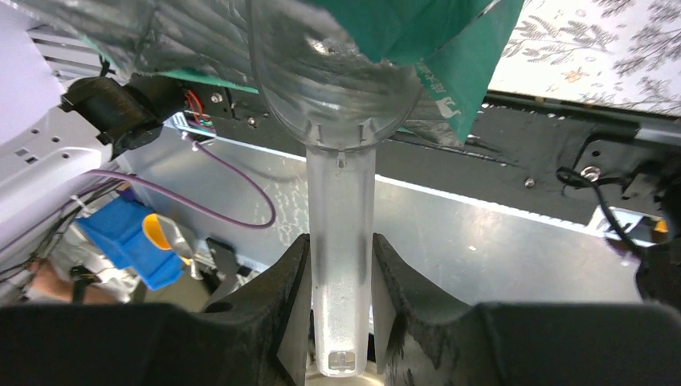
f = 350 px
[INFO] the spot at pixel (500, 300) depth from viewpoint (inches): 20.0
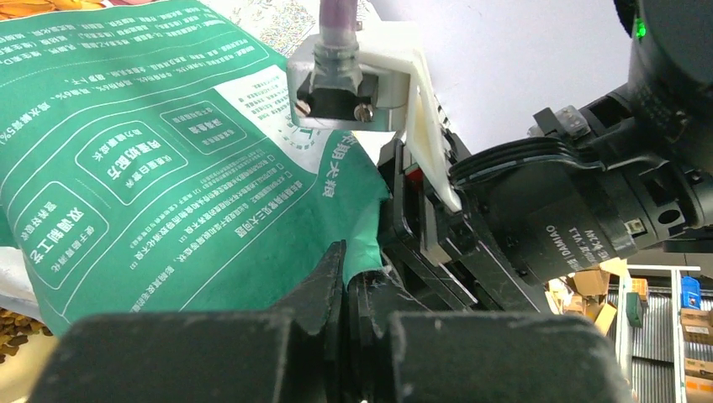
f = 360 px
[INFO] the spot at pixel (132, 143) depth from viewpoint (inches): 5.7
